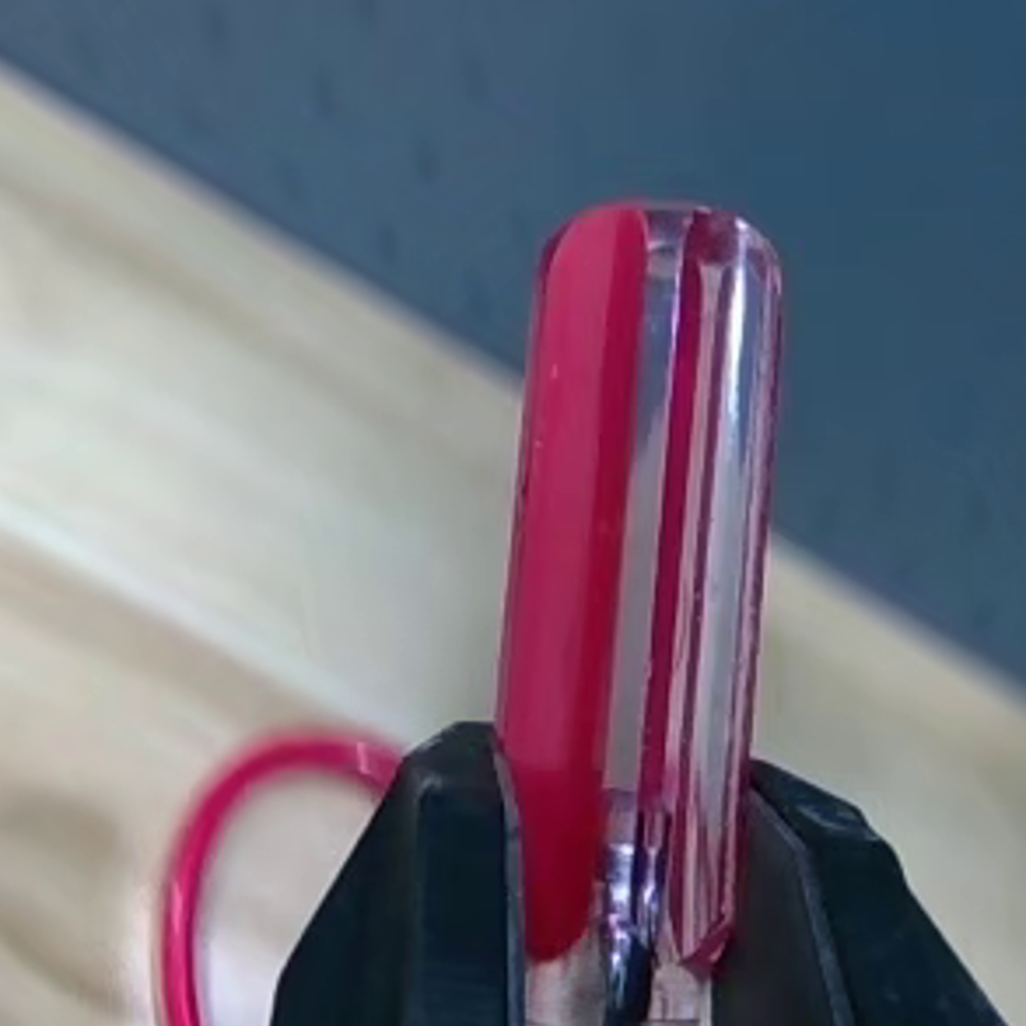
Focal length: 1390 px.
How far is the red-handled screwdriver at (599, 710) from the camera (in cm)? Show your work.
Physical span ~ 2.2 cm
Edges: (500, 703), (751, 722)
Apparent span = sqrt((751 - 500)**2 + (722 - 703)**2) = 252 px
Depth = focal length * physical span / apparent span = 1390 * 2.2 / 252 = 12.1 cm
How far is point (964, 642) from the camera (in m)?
0.335
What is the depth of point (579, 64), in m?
0.252
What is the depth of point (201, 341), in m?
0.292
